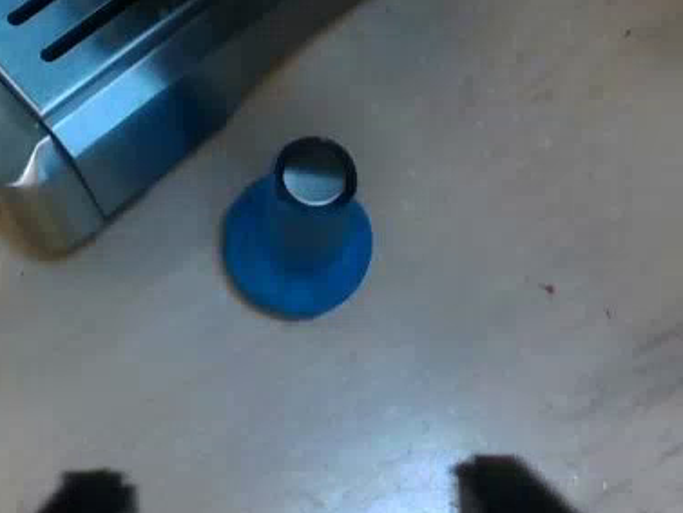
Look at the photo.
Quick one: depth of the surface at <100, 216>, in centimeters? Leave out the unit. 35.6
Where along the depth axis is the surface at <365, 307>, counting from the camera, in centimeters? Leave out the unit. 37.7
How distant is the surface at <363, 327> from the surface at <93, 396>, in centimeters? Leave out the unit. 9.4
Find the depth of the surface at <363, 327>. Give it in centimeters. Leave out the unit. 37.5
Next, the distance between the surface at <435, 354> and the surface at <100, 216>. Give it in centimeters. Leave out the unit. 12.2
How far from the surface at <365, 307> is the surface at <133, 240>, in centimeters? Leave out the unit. 8.3
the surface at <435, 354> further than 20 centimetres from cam yep
